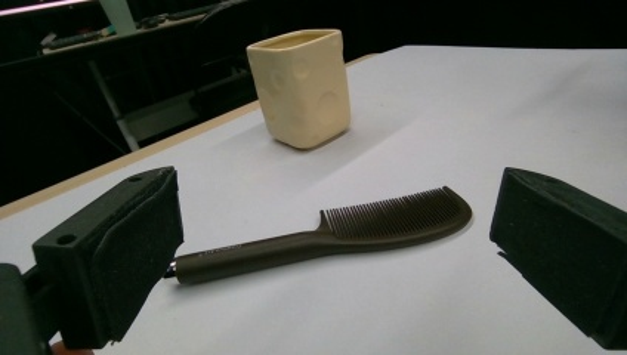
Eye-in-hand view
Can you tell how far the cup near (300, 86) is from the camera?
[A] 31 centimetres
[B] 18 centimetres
[A] 31 centimetres
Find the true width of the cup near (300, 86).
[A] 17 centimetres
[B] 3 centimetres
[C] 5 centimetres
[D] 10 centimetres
[D] 10 centimetres
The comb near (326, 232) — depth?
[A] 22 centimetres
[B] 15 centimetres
[A] 22 centimetres
